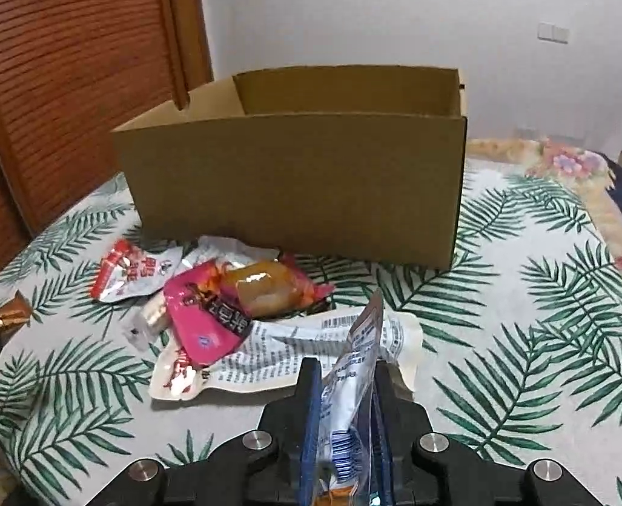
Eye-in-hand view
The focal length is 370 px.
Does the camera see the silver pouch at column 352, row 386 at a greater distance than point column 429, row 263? No
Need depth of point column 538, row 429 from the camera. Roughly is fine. 16 cm
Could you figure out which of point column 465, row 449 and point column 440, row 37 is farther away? Point column 440, row 37
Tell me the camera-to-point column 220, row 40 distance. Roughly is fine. 200 cm
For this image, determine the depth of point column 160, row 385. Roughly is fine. 21 cm
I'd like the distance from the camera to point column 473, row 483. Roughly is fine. 6 cm
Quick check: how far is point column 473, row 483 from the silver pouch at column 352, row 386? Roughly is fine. 5 cm
